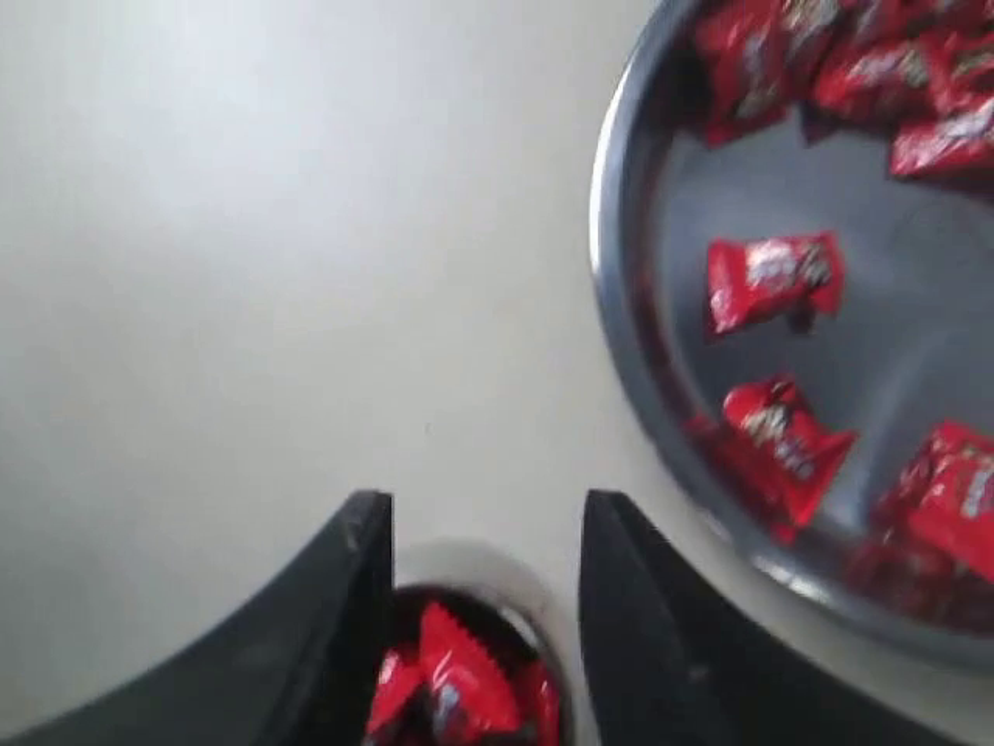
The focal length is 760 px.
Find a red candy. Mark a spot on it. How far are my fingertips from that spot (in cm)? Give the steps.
Where the fingertips would meet: at (491, 544), depth: about 12.0 cm
Red candy: at (768, 278), depth: about 23.6 cm
Ahead = object depth - fingertip depth = 23.6 - 12.0 = 11.6 cm
Right of the fingertips: about 8.4 cm
Down from the fingertips: about -5.1 cm
Total distance = sqrt(ahead^2 + right^2 + down^2) = sqrt(11.6^2 + 8.4^2 + (-5.1)^2) = 15.2 cm
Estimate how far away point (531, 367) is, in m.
0.253
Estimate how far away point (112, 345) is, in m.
0.265
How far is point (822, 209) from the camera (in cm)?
25.4
